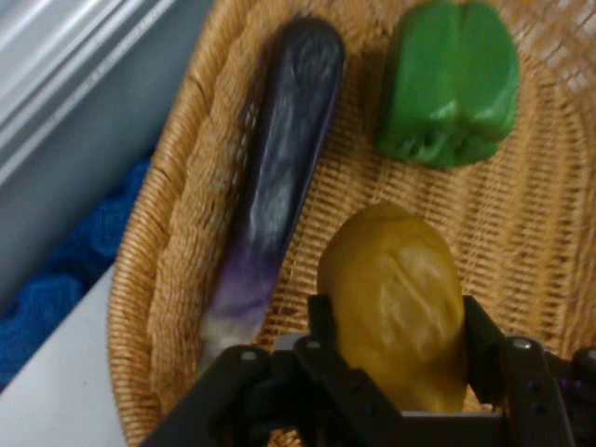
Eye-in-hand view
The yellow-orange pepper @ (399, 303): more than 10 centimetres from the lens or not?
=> yes
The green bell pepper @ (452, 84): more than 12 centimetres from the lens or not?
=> yes
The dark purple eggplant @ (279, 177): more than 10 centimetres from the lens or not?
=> yes
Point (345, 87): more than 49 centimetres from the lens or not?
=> no
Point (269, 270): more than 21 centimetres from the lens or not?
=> yes
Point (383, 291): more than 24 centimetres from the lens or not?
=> no
